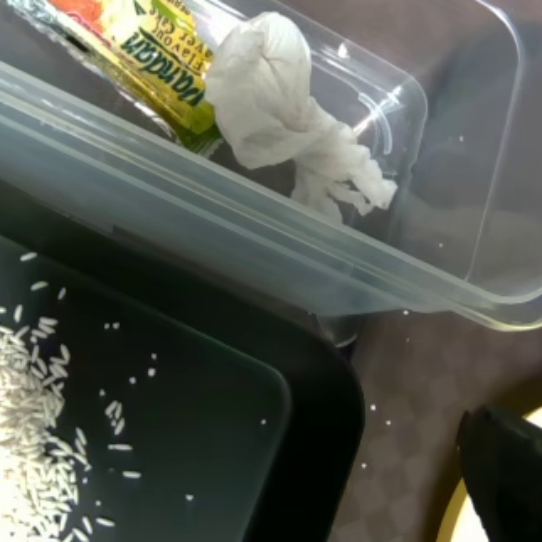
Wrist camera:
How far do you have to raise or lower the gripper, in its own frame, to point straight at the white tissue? To line the gripper up with the white tissue in its own frame, it must move 0.025 metres up.
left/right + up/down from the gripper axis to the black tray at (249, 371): In the gripper frame, pointing the fingers straight at the black tray at (249, 371) calls for a shift of 0.020 metres to the right and 0.070 metres down.
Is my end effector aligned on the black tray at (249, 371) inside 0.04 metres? No
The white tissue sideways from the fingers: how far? To be in line with the white tissue, the fingertips should slide 0.026 metres to the right.
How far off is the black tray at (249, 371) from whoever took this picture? Along the camera's viewing axis, the black tray at (249, 371) is 0.219 metres out.
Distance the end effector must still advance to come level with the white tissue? Ignoring sideways offset, the white tissue is ahead of the fingertips along the tool axis by 0.121 metres.
